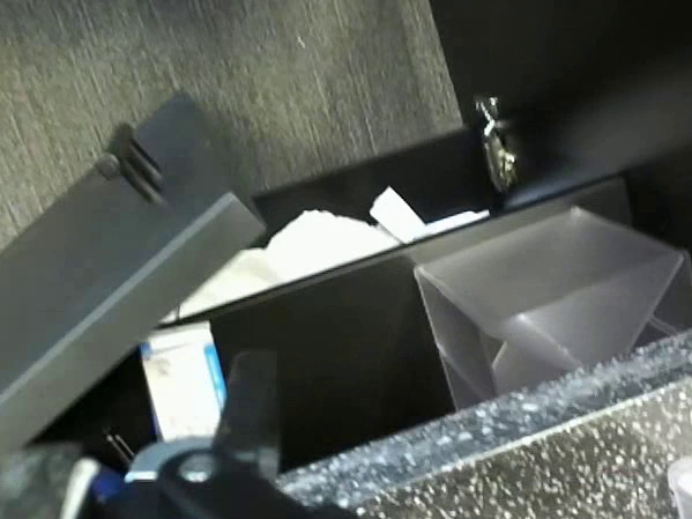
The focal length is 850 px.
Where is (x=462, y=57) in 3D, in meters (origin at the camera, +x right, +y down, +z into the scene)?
(0.127, -0.218, 0.926)

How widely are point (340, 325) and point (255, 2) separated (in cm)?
61.2

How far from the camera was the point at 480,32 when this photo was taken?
85.7 centimetres

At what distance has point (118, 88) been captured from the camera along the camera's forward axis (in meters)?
1.10

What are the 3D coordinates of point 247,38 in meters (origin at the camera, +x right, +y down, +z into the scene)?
(-0.126, -0.284, 1.110)

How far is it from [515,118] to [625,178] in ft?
0.65

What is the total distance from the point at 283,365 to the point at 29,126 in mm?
641

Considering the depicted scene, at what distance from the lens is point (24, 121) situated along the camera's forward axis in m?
1.10

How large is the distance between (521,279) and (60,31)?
753mm

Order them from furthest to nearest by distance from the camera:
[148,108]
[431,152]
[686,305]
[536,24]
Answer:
[148,108] → [431,152] → [536,24] → [686,305]

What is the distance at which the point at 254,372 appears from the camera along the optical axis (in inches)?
5.92

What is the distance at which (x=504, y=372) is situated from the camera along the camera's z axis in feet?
1.76

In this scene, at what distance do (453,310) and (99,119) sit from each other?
2.252 ft

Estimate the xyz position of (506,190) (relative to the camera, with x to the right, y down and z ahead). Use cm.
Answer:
(16.9, -7.2, 89.1)

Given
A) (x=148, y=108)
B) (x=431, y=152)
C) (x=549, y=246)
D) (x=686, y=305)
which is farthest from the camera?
(x=148, y=108)

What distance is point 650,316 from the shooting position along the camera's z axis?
21.11 inches

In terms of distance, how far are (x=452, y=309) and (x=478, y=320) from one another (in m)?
0.06

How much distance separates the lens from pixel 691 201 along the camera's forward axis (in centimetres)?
58.8

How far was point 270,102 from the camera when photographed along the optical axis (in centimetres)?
113.3

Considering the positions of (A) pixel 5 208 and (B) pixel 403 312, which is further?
(A) pixel 5 208

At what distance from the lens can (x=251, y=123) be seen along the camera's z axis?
3.726 feet

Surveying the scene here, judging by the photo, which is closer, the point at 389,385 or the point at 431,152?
the point at 389,385
